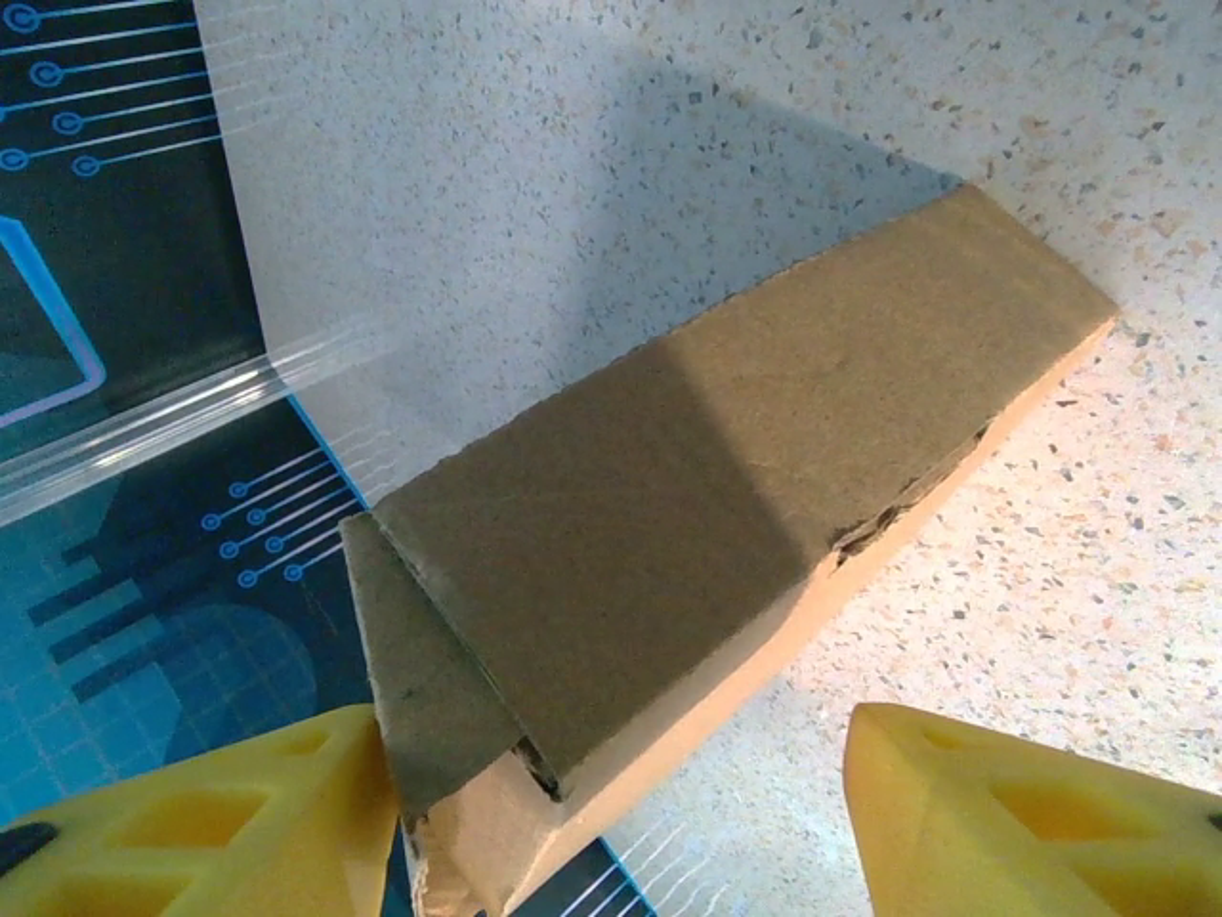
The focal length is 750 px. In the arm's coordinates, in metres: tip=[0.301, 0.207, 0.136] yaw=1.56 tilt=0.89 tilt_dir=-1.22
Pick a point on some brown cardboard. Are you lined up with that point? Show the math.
Brown cardboard: at (638, 549)
Spot straight below the gripper: (624, 744)
Offset right in the image ≈ -0.011 m
Offset up in the image ≈ 0.017 m
Image right, in the arm's axes = (cos(yaw), sin(yaw)) = (cos(1.56), sin(1.56)) = (0.011, 1.000)
Image up, in the arm's axes = (-sin(yaw), cos(yaw)) = (-1.000, 0.011)
Move = offset right × image right + offset up × image up = -0.011 × (0.011, 1.000) + 0.017 × (-1.000, 0.011) = (-0.017, -0.011) m
Goal = tip + move = (0.301, 0.207) + (-0.017, -0.011) = (0.284, 0.196) m
Length of the move = √((-0.017)² + (-0.011)²) = 0.02025 m
Lined up (within 0.02 m)? 0.02025 ≥ 0.02, so no
